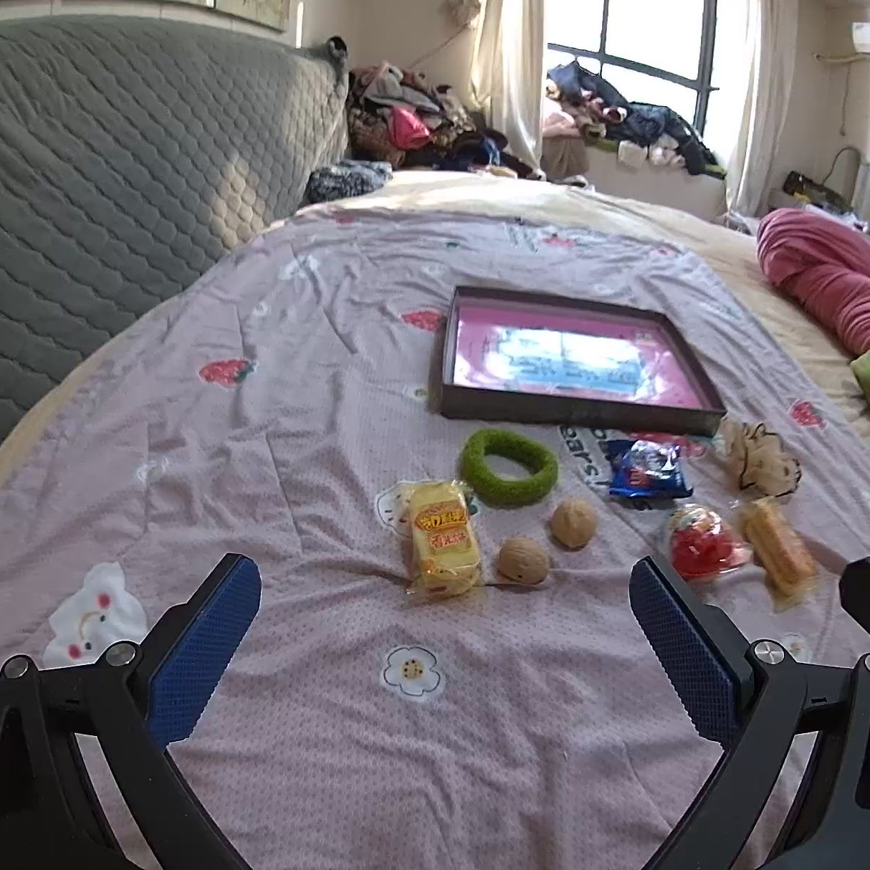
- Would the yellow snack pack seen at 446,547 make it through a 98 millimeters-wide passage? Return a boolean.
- true
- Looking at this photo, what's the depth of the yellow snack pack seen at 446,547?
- 275 millimeters
